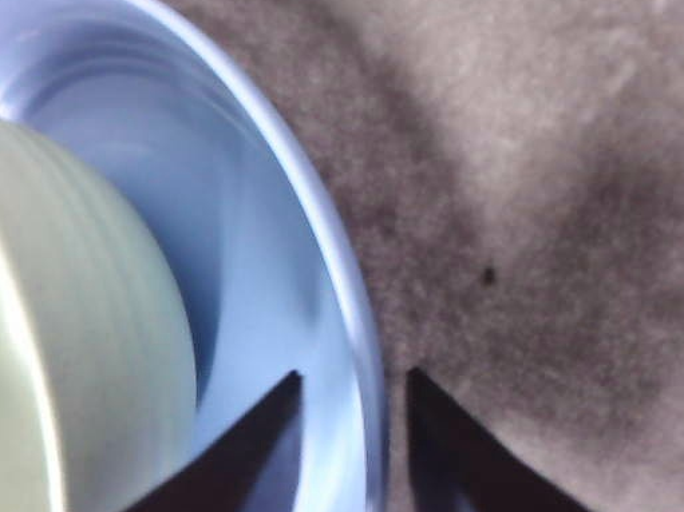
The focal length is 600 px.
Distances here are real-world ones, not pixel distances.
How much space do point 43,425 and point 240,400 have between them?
0.214ft

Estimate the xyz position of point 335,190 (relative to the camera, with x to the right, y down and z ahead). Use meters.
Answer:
(-0.001, -0.015, 0.134)

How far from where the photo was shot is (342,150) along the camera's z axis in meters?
0.132

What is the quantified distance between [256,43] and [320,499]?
4.37 inches

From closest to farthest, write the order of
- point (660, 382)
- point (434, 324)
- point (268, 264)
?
point (660, 382), point (434, 324), point (268, 264)

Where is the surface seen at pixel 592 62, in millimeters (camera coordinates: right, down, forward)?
(43, -33, 103)

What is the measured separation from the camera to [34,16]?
0.160 metres

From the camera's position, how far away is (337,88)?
5.14 inches

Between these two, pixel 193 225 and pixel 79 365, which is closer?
pixel 79 365

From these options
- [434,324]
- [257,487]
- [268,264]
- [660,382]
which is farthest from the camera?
[268,264]

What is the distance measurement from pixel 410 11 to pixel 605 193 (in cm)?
5.2

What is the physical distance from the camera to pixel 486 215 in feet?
0.383

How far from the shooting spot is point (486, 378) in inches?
4.80

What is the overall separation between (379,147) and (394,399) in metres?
0.055

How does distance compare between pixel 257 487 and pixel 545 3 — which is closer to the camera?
pixel 257 487

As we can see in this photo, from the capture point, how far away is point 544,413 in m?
0.117

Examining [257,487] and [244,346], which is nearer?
[257,487]

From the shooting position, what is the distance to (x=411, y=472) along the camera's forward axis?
0.371ft

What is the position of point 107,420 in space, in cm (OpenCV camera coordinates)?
(-4.2, 2.9, 10.9)

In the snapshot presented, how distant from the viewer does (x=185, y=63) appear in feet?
0.475

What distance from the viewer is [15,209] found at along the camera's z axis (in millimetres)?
108

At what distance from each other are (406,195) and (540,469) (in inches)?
2.38
